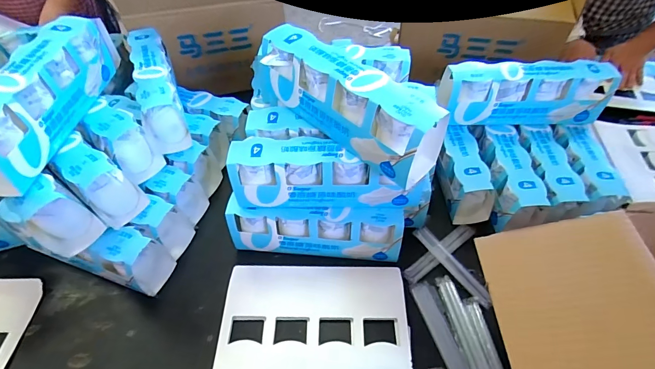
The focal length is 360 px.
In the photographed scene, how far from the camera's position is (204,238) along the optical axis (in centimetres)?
62.5

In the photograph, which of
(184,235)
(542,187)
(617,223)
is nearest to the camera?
(617,223)

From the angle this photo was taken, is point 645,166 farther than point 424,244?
Yes

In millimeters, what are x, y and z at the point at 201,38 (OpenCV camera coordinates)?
(-265, -305, 747)

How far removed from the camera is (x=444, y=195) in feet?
2.13

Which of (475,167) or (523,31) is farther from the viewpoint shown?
(523,31)

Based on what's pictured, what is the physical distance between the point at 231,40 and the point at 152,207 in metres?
0.41

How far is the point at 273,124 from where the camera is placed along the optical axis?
0.52 metres

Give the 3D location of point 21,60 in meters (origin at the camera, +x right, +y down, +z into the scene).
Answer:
(-0.388, -0.158, 0.452)

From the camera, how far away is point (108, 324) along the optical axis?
1.748ft

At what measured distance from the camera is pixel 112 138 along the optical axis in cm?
51.3

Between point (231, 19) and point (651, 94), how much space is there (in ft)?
3.26

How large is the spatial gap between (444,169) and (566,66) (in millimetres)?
253

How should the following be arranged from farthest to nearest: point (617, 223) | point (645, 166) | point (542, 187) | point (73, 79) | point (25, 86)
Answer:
point (645, 166)
point (542, 187)
point (73, 79)
point (25, 86)
point (617, 223)

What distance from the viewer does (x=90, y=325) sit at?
1.738ft

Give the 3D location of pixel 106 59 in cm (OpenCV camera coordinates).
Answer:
(-36.0, -20.4, 58.0)

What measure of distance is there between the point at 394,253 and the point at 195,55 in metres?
0.59

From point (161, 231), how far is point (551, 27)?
793 mm

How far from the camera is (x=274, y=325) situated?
52.4 centimetres

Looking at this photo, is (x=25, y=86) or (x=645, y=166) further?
(x=645, y=166)

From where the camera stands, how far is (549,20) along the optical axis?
2.186ft

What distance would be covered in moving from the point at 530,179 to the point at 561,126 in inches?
6.25

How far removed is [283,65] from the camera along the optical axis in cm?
48.2
